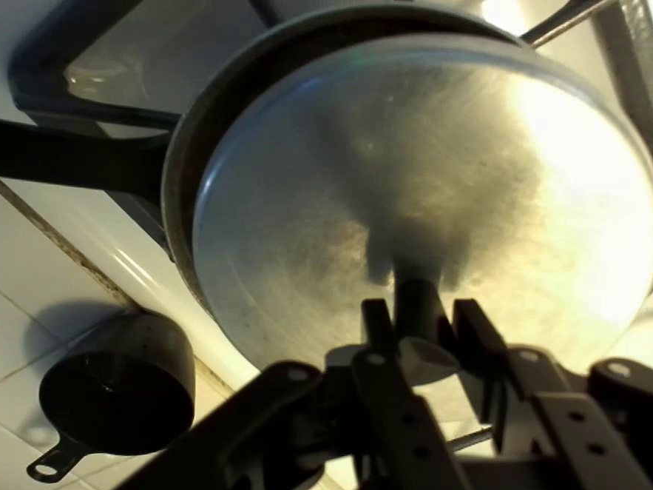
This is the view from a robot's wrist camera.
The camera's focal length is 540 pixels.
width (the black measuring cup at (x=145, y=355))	9.7 centimeters.
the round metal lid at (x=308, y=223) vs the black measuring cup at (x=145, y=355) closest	The round metal lid.
